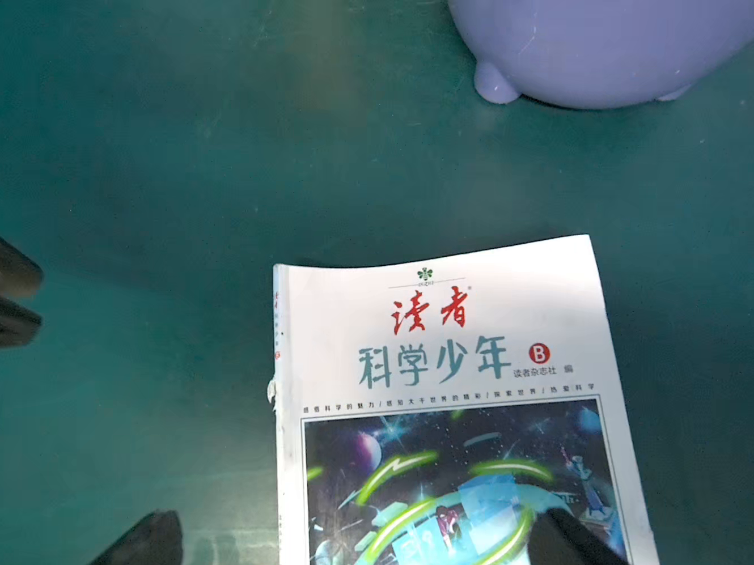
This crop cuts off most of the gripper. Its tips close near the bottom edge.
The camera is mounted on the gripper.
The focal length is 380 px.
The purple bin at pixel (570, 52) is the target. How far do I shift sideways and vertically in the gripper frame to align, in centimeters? In the gripper frame, pointing the fingers straight at the purple bin at pixel (570, 52) calls for a shift of 12.4 cm to the right and 12.0 cm up.
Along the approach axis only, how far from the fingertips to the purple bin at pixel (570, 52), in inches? Along where the gripper points, the separation between its tips and the purple bin at pixel (570, 52) is 7.7 in.
